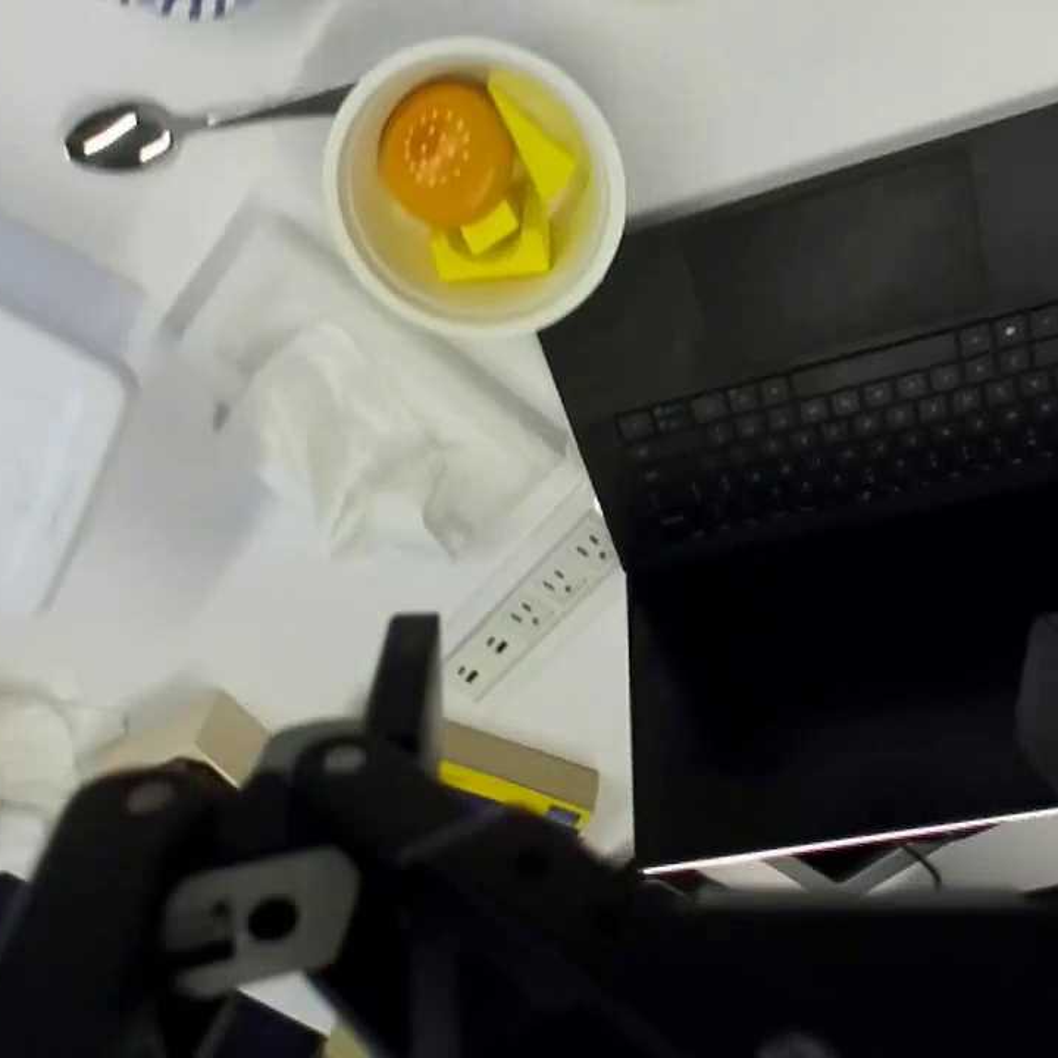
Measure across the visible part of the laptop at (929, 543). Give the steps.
Actual span ≈ 33.6 cm
Endpoints: (819, 177), (1012, 817)
Span in pixels = √((1012 - 819)² + (817 - 177)²) = 668 px
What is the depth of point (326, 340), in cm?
65.1
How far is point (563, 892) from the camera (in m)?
0.088
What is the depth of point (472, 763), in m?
0.831
